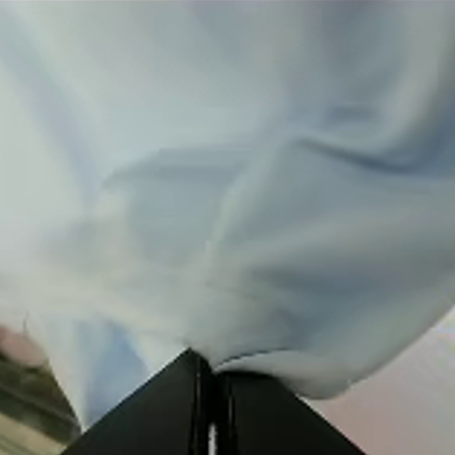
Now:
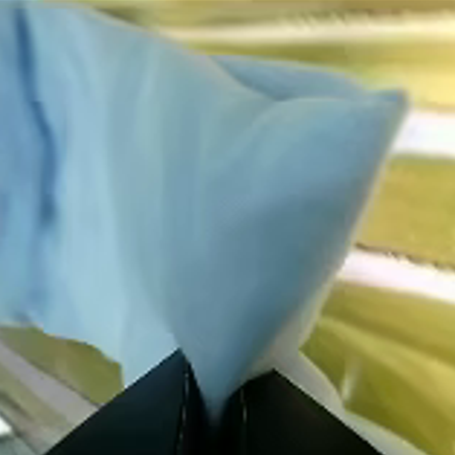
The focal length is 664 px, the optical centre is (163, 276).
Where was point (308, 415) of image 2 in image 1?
on the gripper
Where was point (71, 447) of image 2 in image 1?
on the gripper
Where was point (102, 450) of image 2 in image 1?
on the gripper
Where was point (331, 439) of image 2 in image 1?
on the gripper
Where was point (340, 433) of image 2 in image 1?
on the gripper
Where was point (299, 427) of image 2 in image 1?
on the gripper
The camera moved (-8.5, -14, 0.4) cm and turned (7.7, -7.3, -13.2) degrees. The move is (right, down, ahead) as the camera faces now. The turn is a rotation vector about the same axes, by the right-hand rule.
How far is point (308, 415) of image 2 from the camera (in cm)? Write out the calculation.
In image 1: it moves with the camera, so can't triangulate
Depth by eye ≈ 12.8 cm
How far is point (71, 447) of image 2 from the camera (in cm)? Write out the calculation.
In image 1: it moves with the camera, so can't triangulate
Depth by eye ≈ 11.5 cm
